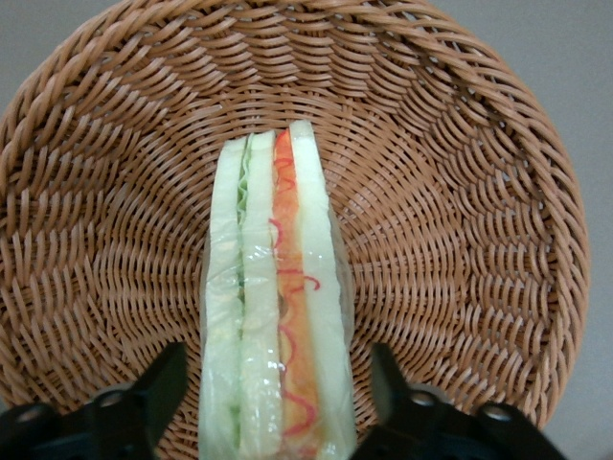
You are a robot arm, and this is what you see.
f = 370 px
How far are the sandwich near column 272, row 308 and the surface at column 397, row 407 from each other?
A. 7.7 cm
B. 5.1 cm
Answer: B. 5.1 cm
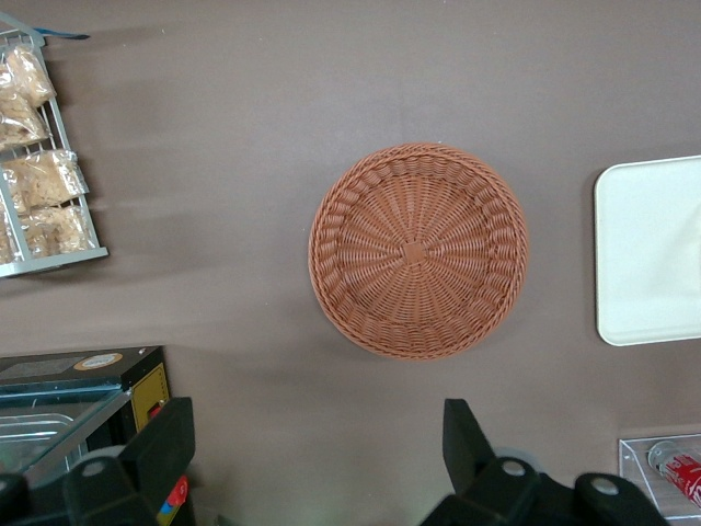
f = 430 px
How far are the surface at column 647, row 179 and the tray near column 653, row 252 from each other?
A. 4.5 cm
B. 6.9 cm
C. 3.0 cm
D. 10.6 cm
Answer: D. 10.6 cm
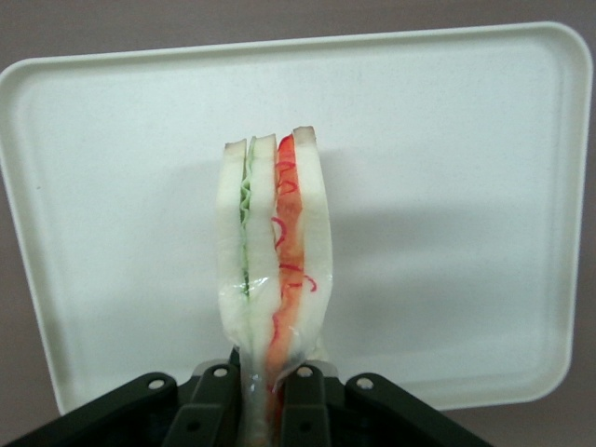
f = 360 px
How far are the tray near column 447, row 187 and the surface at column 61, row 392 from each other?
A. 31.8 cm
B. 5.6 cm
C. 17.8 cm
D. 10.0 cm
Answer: A. 31.8 cm
